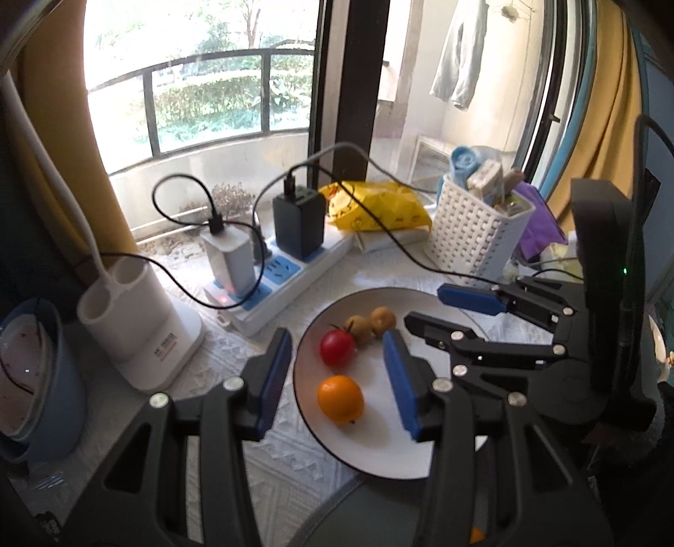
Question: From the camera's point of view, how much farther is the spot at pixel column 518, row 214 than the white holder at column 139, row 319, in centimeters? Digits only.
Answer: 4.3

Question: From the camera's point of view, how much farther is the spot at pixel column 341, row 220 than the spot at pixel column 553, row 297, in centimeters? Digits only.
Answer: 16.2

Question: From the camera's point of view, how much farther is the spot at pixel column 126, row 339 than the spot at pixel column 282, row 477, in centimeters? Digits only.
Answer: 2.4

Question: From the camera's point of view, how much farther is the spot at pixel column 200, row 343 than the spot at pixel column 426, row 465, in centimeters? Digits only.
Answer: 8.0

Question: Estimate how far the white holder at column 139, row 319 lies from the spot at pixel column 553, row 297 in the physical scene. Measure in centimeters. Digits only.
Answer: 33.2

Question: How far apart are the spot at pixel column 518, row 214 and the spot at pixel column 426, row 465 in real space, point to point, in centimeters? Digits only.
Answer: 25.2

